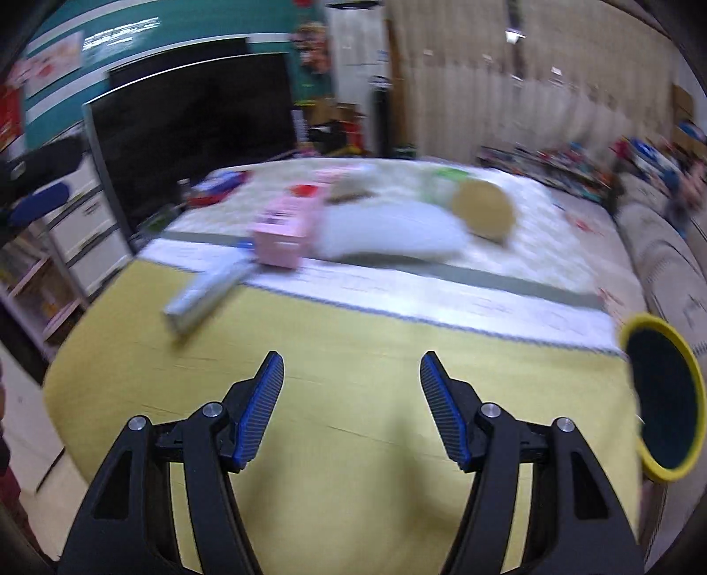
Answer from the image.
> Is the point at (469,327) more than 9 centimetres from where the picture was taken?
Yes.
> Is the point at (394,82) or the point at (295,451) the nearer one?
The point at (295,451).
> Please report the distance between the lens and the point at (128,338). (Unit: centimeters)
20.1 centimetres.
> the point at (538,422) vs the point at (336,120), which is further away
The point at (336,120).
